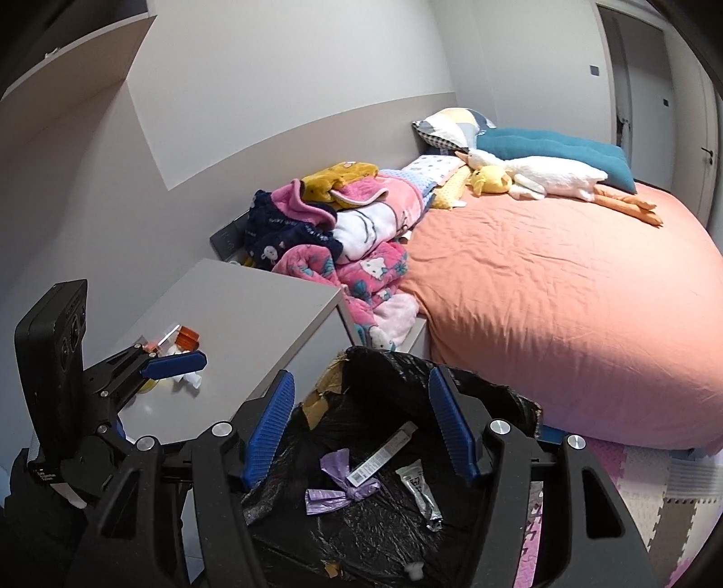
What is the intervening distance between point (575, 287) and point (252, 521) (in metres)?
0.931

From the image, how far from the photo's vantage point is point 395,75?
1.175m

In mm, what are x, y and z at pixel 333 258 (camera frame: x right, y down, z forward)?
(-70, -113, 672)

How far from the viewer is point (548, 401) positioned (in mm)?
630

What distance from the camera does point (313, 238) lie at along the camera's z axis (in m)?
0.618

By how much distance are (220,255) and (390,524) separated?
0.777 meters

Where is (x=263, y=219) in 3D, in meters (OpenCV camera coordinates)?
(-0.254, -0.221, 0.661)

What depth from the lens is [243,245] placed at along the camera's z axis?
0.750 metres

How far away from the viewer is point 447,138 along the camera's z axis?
1388 mm

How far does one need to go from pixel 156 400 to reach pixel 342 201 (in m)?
0.698

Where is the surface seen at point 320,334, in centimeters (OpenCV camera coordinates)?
(-6.0, 4.4, 39.9)

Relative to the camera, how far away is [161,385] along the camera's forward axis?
0.350m

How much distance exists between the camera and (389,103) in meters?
1.192

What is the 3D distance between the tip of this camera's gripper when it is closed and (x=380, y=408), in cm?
40.2

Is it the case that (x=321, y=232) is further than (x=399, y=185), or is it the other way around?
(x=399, y=185)

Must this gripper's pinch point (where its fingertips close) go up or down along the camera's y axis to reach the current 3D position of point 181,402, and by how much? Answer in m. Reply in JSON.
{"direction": "down", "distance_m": 0.103}

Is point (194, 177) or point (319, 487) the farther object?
point (194, 177)

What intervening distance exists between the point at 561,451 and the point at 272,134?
0.972 meters

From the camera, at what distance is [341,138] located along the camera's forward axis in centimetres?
99.9

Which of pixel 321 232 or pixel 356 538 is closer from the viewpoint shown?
pixel 356 538

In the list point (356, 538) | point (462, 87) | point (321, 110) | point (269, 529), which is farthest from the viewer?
point (462, 87)

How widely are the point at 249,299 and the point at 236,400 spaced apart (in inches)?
8.09

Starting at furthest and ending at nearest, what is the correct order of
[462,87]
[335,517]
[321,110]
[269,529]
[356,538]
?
[462,87] → [321,110] → [335,517] → [356,538] → [269,529]

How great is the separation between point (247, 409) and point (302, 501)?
441 mm

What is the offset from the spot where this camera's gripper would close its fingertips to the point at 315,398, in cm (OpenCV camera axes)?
(-7.5, 11.2, 28.7)

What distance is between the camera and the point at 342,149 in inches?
40.22

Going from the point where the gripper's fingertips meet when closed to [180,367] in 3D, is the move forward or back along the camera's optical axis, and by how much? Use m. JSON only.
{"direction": "forward", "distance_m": 0.064}
